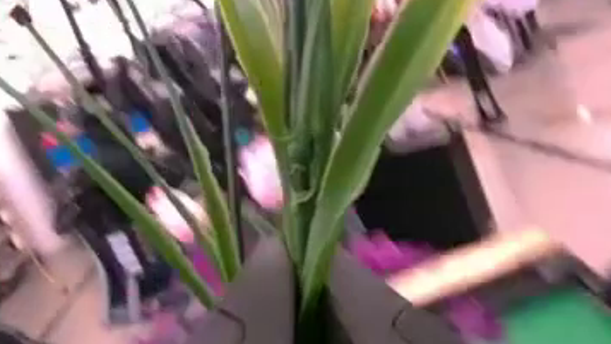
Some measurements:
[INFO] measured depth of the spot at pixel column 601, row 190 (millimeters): 2798
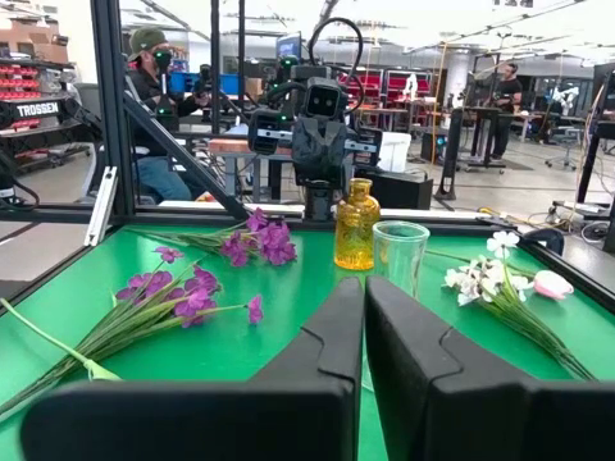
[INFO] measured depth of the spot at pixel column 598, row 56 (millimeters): 4668
